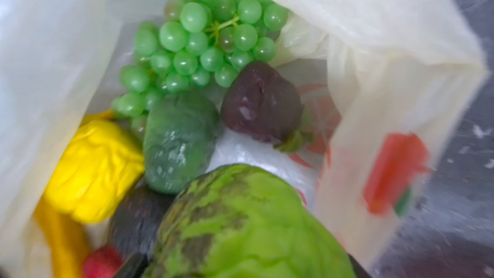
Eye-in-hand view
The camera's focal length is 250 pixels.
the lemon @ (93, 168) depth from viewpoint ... 17.9 cm
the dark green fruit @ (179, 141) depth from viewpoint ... 17.6 cm
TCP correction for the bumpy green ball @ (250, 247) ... Right: 0.2 cm; up: 3.5 cm
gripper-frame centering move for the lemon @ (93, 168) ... Left: 10.4 cm; down: 2.1 cm
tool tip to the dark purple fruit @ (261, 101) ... 9.8 cm
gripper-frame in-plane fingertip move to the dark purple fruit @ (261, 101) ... Right: 1.4 cm; up: 2.2 cm
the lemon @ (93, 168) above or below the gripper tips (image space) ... Above
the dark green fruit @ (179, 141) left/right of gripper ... Left
